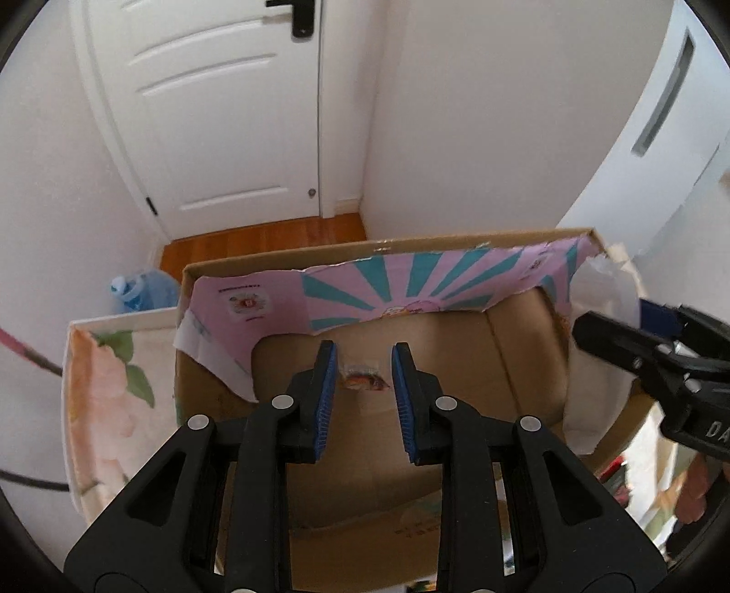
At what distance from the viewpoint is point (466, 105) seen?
39.3 centimetres

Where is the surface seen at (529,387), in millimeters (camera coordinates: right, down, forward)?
(147, 97, 207)

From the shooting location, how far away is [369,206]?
1139 millimetres

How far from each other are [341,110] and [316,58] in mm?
223

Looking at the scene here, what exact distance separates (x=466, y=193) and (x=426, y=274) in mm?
353

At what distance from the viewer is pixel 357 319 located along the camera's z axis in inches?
8.28

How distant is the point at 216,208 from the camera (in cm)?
106.1

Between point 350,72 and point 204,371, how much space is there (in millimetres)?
927

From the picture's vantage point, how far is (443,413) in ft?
0.233

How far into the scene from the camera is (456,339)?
22.9cm

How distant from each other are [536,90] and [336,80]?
70.7 cm

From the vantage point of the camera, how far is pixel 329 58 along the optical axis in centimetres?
66.3

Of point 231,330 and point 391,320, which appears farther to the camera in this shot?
point 391,320

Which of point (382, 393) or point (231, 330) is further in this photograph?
point (382, 393)

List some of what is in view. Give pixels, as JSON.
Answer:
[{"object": "floral cloth", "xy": [105, 392]}]

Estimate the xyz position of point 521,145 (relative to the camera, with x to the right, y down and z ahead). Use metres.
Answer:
(0.208, -0.178, 0.303)

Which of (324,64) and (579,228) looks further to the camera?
(324,64)

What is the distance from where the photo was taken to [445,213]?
55.5 cm
